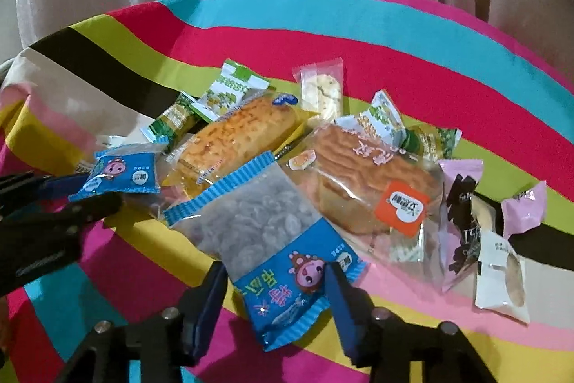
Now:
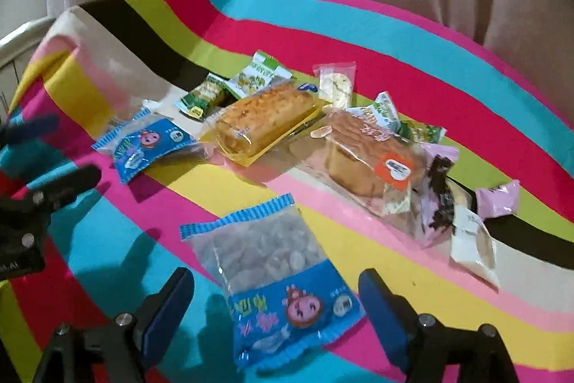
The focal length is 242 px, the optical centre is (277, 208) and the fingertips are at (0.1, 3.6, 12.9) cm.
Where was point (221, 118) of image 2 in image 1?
[181, 157]
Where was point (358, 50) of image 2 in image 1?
[345, 43]
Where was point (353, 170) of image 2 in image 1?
[347, 209]
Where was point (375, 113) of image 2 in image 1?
[373, 120]
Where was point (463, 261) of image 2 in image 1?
[489, 306]
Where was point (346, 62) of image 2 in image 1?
[331, 60]
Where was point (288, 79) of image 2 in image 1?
[263, 91]
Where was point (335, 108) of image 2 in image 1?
[322, 120]
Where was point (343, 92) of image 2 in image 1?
[331, 97]
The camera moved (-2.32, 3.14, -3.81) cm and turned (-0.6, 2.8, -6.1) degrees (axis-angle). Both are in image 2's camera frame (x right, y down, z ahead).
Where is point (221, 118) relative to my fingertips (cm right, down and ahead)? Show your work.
Same point in image 1: (181, 157)
Lens distortion: small
Without the rotation = (181, 157) rotated by (0.6, -2.8, 6.1) degrees = (173, 142)
Shift in x = 173 − 221 = -48 px
Pixels from centre = 173 − 277 = -104 px
Depth = (focal length × move right − pixels from centre × move ahead) ÷ shift = (242 × (-2.32) − (-104) × (-3.81)) ÷ (-48) = (-561.44 − 396.24) ÷ (-48) = -957.68 ÷ (-48) = 20.0 cm
Right of the camera ≈ -4.9 cm
Down from the camera ≈ -7.9 cm
Offset = (right, down, depth) − fingertips = (-4.9, -7.9, 20.0) − (0.1, 3.6, 12.9) = (-5.0, -11.5, 7.1) cm
Between the fingers? no
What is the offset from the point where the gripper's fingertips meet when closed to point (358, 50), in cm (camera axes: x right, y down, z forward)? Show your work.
Same point in image 1: (345, 43)
Lens distortion: too large to triangulate
Depth by eye ≈ 23.1 cm
Right of the camera ≈ 9.7 cm
Down from the camera ≈ -18.8 cm
Offset = (right, down, depth) − fingertips = (9.7, -18.8, 23.1) − (0.1, 3.6, 12.9) = (9.6, -22.4, 10.2) cm
Between the fingers? no
